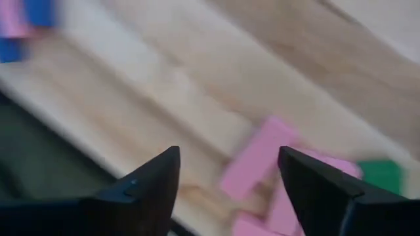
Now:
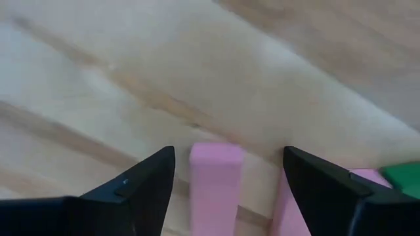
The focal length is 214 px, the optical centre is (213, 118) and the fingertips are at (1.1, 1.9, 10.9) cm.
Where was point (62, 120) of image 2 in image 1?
[155, 99]
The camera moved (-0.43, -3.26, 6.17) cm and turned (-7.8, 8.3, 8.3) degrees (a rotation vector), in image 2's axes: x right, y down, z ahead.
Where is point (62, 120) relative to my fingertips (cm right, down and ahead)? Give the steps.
Same point in image 1: (155, 99)
Lens distortion: small
Corrected for the turn = (155, 99) rotated by (7.8, -8.3, -8.3) degrees = (114, 79)
Disparity in x = 114 - 62 = 52 px
Pixels from centre = 114 - 213 = -99 px
Depth = (focal length · move right - pixels from centre · move ahead) / disparity = (214 · (-0.43) - (-99) · 6.17) / 52 = (-92.02 - (-610.83)) / 52 = 518.81 / 52 = 10.0 cm
Right of the camera ≈ -7.2 cm
Down from the camera ≈ 0.1 cm
Offset = (right, down, depth) - fingertips = (-7.2, 0.1, 10.0) - (1.1, 1.9, 10.9) = (-8.3, -1.8, -0.9) cm
Would closing now pinch that exact spot? no
